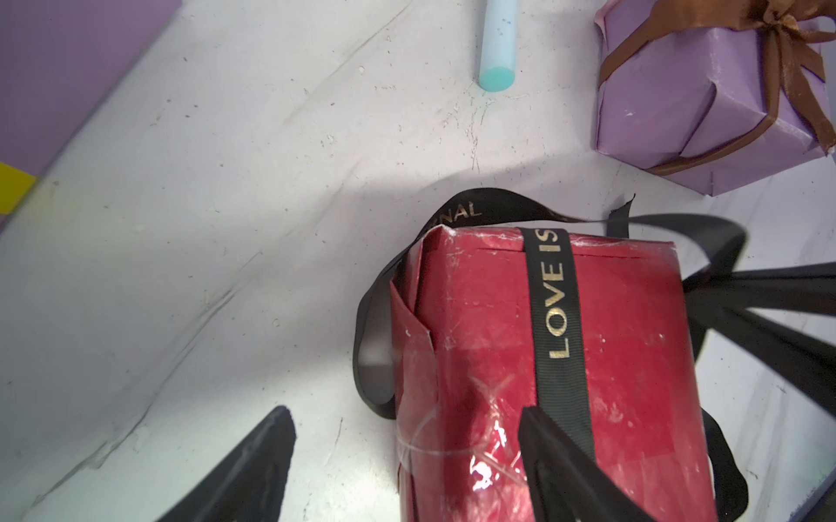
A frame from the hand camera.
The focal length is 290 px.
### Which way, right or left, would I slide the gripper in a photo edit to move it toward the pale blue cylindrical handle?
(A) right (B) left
(A) right

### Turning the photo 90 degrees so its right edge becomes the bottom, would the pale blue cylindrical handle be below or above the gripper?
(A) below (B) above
(A) below

